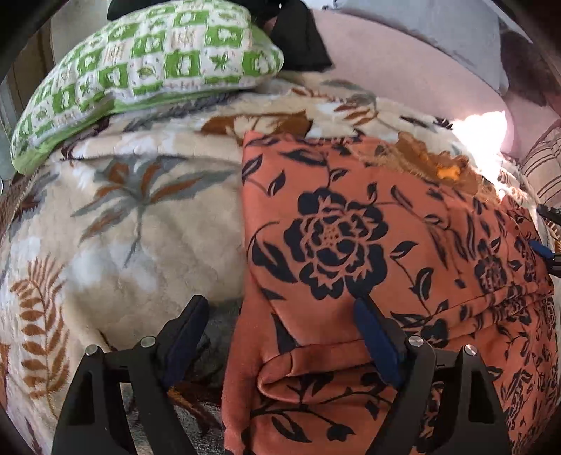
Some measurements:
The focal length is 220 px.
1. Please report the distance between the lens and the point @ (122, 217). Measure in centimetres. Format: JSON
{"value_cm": 14}
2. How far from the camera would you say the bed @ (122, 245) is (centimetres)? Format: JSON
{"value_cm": 13}
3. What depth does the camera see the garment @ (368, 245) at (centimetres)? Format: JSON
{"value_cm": 13}
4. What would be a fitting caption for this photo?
A gripper reaches toward rust-coloured floral fabric lying on a bed.
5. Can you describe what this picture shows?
Two dark gripper fingers are in front of folded reddish-brown cloth with a black floral print, lying on a leaf-patterned sheet with pillows behind it.
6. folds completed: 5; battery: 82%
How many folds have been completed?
5 folds
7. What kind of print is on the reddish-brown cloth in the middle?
Black flowers and leaves
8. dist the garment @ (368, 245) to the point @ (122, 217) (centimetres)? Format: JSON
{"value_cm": 19}
